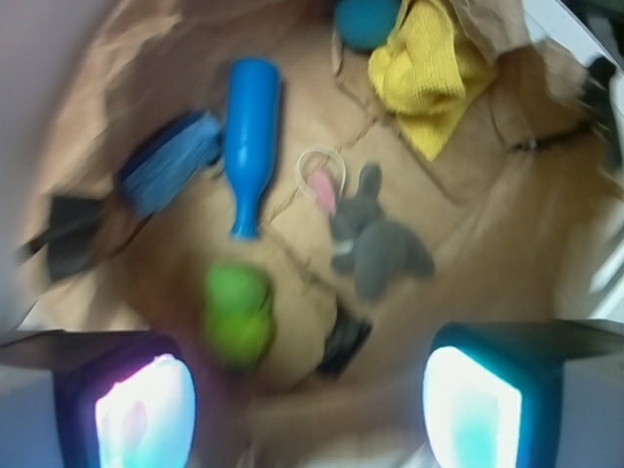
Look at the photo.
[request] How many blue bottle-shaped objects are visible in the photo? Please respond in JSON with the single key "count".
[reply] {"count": 1}
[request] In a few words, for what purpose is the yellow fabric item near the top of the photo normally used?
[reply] Wiping or cleaning surfaces
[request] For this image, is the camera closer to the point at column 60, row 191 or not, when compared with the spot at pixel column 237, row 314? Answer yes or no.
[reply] Yes
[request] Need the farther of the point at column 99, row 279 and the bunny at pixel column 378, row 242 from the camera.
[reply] bunny at pixel column 378, row 242
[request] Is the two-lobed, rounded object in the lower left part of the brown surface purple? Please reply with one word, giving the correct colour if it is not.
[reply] Green
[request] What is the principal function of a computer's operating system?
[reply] It manages the computer's hardware and provides services to the programs that run on it.
